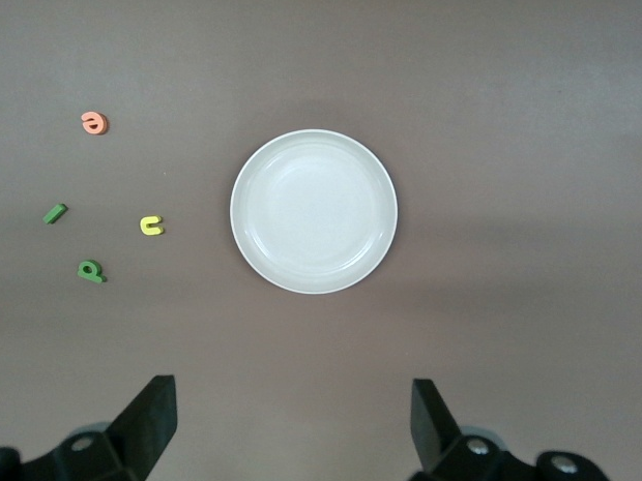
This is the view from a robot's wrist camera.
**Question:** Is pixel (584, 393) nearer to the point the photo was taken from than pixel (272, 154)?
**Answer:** no

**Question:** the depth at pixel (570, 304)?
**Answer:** Around 52.3 cm.

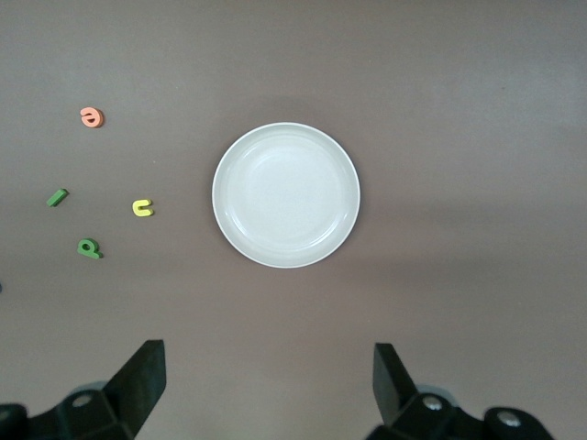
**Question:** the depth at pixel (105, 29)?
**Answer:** Around 45.2 cm.

